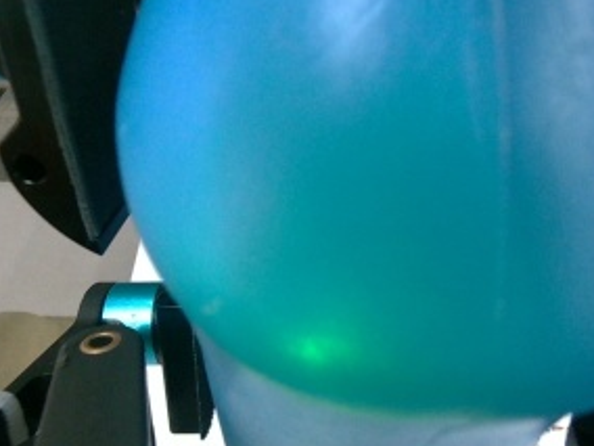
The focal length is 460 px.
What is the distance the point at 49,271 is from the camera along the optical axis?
34.55 inches

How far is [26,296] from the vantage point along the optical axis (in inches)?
33.23

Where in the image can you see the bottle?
(421, 189)

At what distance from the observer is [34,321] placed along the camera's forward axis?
1.241 ft

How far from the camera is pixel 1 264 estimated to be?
88.7cm

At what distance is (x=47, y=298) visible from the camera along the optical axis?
0.843m

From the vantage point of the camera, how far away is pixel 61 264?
88.7 cm

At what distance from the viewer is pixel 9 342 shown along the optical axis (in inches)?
13.85

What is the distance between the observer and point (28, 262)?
0.889m
